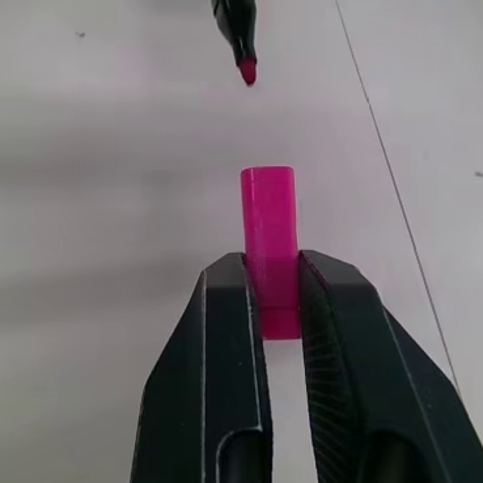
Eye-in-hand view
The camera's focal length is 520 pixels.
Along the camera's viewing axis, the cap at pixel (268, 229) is 3.9 inches out.
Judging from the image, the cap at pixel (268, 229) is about 1.3 inches long.
